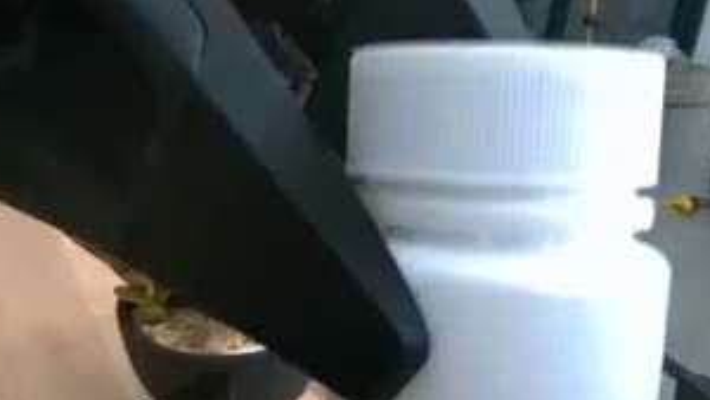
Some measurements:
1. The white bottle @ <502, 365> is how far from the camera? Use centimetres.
About 7.3 centimetres
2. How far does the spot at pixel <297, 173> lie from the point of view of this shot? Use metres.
About 0.078 metres
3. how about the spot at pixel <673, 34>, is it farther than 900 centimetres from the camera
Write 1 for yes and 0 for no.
0
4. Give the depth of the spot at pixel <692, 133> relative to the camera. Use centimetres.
About 382.5 centimetres
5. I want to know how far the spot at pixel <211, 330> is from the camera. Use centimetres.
About 34.1 centimetres
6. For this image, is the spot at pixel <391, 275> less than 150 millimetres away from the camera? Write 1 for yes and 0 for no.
1
